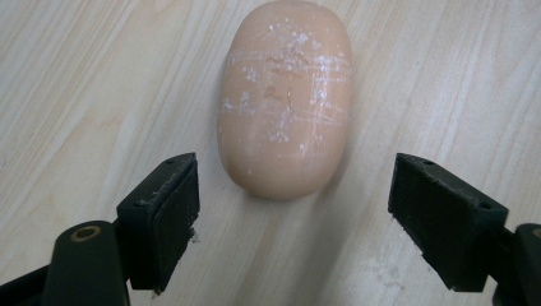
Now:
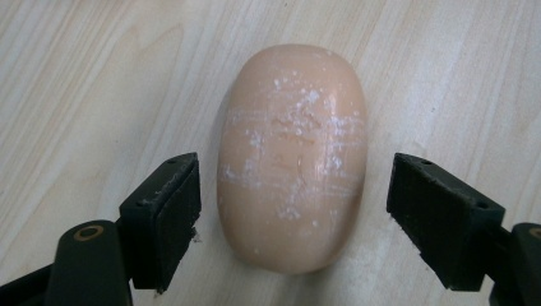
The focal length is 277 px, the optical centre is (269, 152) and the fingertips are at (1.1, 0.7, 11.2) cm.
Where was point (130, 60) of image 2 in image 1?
[147, 22]
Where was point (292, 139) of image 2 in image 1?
[283, 74]
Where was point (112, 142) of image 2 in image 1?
[128, 91]
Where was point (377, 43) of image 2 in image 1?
[366, 5]
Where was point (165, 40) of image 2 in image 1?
[177, 4]
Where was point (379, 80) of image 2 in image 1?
[368, 37]
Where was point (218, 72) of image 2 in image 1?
[223, 31]
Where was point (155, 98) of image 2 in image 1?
[166, 54]
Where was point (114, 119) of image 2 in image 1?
[130, 72]
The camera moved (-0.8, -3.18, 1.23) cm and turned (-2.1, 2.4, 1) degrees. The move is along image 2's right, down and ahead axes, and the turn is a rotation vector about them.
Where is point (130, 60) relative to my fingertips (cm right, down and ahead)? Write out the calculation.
In image 1: (147, 22)
Lens distortion: small
With the camera's turn undone = (147, 22) rotated by (2.1, -2.4, -1) degrees = (128, 9)
Disparity in y = 9 − 60 = -51 px
Pixels from centre = 9 − 152 = -143 px
Depth = (focal length × move down − pixels from centre × move ahead) / disparity = (277 × (-3.18) − (-143) × 1.23) / (-51) = (-880.86 − (-175.89)) / (-51) = -704.97 / (-51) = 13.8 cm
Right of the camera = (x − centre x) × depth / focal length = (130 − 269) × 13.8 / 277 = -6.9 cm
Down from the camera = (y − centre y) × depth / focal length = (60 − 152) × 13.8 / 277 = -4.6 cm
From the fingertips = (right, down, depth) − fingertips = (-6.9, -4.6, 13.8) − (1.1, 0.7, 11.2) = (-8.0, -5.3, 2.6) cm
Between the fingers? no
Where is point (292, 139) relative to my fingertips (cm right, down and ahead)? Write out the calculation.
In image 1: (283, 74)
Lens distortion: small
With the camera's turn undone = (283, 74) rotated by (2.1, -2.4, -1) degrees = (270, 63)
Disparity in y = 63 − 139 = -76 px
Pixels from centre = 63 − 152 = -89 px
Depth = (focal length × move down − pixels from centre × move ahead) / disparity = (277 × (-3.18) − (-89) × 1.23) / (-76) = (-880.86 − (-109.47)) / (-76) = -771.39 / (-76) = 10.1 cm
Right of the camera = (x − centre x) × depth / focal length = (292 − 269) × 10.1 / 277 = 0.8 cm
Down from the camera = (y − centre y) × depth / focal length = (139 − 152) × 10.1 / 277 = -0.5 cm
From the fingertips = (right, down, depth) − fingertips = (0.8, -0.5, 10.1) − (1.1, 0.7, 11.2) = (-0.3, -1.2, -1.1) cm
Between the fingers? maybe
